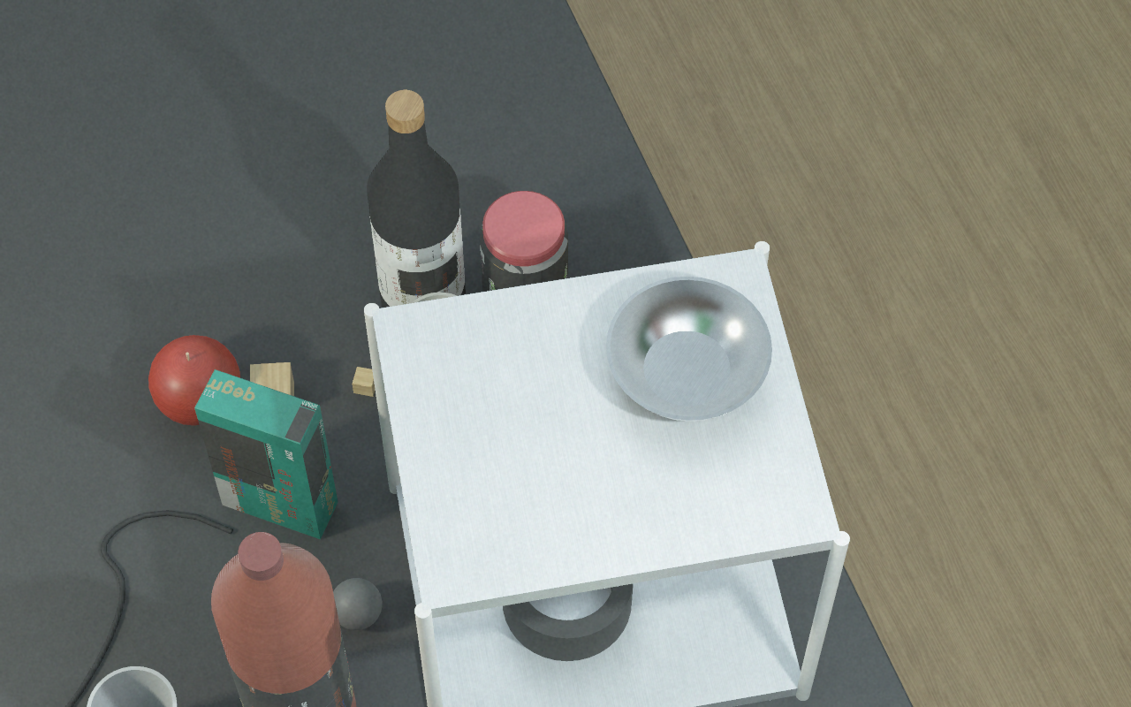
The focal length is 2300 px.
Operator: Checking: how far is the bowl at (x=688, y=348) from my camera right now in meters? Roughly is fine. Reply in plain English.
Robot: Around 1.7 metres.
Operator: Depth of pixel (x=1003, y=212) from the viewer in meters? Roughly is fine. Reply in plain English.
Robot: Estimated at 2.9 metres.
Operator: I'd like the distance from the camera to the box at (x=268, y=453). [meters] Roughly is fine. Reply in plain English.
Robot: Looks like 1.8 metres.
